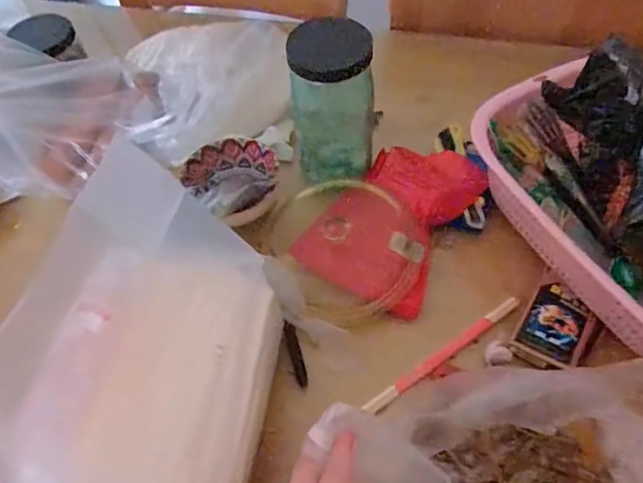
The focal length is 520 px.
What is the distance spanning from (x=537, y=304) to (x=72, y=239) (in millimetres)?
406

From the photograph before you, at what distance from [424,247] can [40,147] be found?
0.459m

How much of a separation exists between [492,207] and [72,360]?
1.441ft

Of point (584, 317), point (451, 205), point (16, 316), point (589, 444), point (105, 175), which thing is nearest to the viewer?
point (16, 316)

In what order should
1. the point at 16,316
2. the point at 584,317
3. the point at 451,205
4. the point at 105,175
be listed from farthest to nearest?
the point at 451,205, the point at 584,317, the point at 105,175, the point at 16,316

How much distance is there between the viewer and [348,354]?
50.9 cm

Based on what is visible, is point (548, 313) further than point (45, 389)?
Yes

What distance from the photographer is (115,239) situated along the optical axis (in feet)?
1.037

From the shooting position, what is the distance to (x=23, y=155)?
0.606 meters

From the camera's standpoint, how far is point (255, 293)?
41.8cm

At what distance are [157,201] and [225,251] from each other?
2.81 inches

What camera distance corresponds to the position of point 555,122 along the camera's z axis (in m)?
0.495

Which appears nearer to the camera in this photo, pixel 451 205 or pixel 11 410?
pixel 11 410

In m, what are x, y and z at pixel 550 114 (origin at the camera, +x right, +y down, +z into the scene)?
(0.218, -0.121, 0.496)

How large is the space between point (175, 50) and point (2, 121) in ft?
0.708

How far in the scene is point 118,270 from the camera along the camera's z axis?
0.321 metres

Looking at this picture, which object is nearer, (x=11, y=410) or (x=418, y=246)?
(x=11, y=410)

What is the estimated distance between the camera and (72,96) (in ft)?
1.936

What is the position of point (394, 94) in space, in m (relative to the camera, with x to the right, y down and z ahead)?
(0.109, -0.218, 0.770)

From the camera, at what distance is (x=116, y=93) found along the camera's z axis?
60.1 cm

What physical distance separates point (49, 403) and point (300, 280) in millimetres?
257

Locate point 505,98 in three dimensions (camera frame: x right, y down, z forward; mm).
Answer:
(191, -149, 540)

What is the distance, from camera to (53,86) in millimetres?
572
